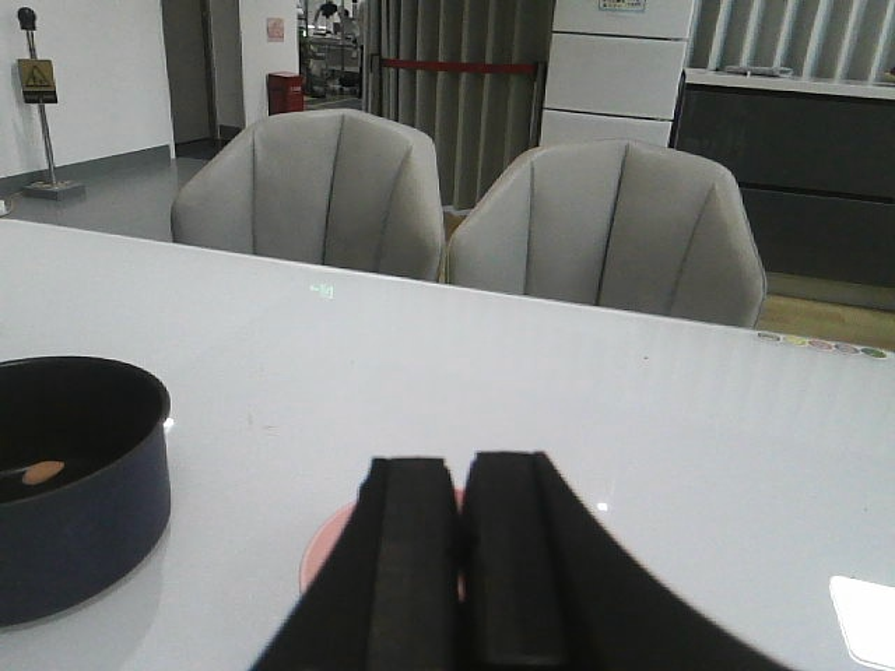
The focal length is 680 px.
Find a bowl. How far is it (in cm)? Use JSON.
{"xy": [86, 489], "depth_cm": 36.3}
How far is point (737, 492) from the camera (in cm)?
54.1
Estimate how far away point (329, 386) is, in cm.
65.2
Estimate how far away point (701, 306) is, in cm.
104.9
